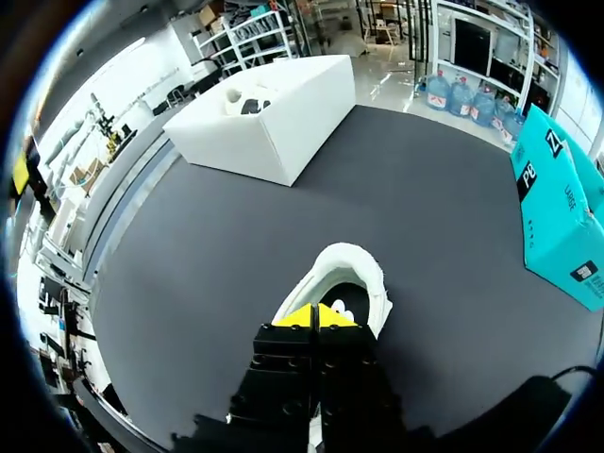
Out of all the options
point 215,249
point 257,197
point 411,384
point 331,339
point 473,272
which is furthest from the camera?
point 257,197

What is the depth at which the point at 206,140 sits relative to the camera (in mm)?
301

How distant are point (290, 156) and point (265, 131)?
0.067 metres

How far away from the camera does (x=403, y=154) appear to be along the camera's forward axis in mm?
310

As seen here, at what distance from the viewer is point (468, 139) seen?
0.999 feet

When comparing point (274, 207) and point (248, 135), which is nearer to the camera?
point (248, 135)

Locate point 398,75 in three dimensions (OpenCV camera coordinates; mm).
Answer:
(1349, -2569, 2268)

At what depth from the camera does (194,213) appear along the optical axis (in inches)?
13.45

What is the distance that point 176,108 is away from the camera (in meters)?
1.095

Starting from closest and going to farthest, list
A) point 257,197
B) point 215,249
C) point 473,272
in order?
point 473,272, point 215,249, point 257,197

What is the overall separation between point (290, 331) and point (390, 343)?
0.530 feet

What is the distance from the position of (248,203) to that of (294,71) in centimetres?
36.9

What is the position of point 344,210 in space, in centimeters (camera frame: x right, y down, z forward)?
(4.0, -3.0, 27.6)

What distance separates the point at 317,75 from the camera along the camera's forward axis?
242mm

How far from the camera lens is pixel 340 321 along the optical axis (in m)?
0.091

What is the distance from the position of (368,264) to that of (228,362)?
22.7cm

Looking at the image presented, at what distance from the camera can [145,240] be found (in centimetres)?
35.0

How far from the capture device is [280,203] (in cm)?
30.5

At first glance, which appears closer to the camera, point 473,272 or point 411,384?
point 411,384

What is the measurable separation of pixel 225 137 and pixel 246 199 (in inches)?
4.51

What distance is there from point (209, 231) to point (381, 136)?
0.366m

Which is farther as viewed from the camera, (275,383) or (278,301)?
(278,301)

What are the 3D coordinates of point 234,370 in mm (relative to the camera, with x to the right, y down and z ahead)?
(-105, 178, 194)
